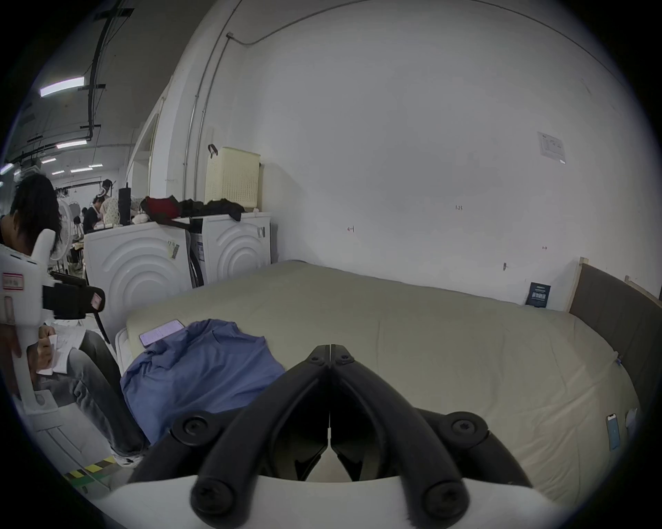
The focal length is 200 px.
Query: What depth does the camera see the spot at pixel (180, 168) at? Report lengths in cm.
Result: About 145.9cm.
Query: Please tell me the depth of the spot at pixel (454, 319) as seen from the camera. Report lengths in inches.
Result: About 25.2in.
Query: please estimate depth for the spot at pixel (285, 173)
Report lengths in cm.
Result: About 130.7cm.
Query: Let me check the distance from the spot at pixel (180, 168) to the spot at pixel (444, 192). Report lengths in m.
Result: About 2.312m.
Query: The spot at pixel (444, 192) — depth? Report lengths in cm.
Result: About 93.8cm.
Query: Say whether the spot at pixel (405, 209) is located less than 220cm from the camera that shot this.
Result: Yes.
